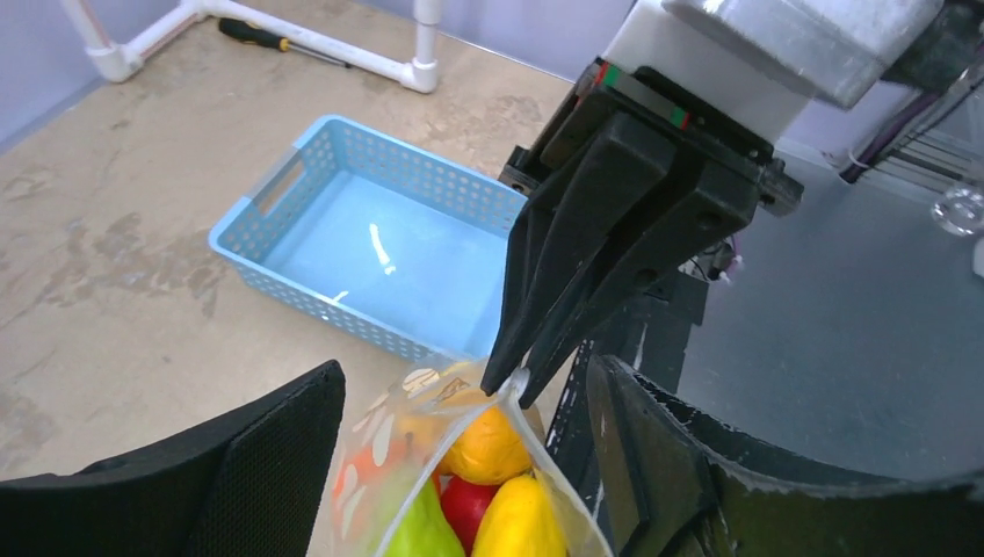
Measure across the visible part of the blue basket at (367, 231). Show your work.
Physical span ≈ 21.6 cm
Opposite edges: (335, 325), (413, 147)
Span in pixels = √((413 − 335)² + (325 − 147)²) = 194 px
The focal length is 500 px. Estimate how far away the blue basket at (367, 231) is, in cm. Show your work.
Depth = focal length × physical span / span in pixels = 500 × 21.6 / 194 = 55.7 cm
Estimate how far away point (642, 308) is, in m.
0.583
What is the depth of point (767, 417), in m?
0.532
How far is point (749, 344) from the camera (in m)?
0.577
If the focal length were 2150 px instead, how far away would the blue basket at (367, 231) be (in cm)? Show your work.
Depth = focal length × physical span / span in pixels = 2150 × 21.6 / 194 = 239.4 cm
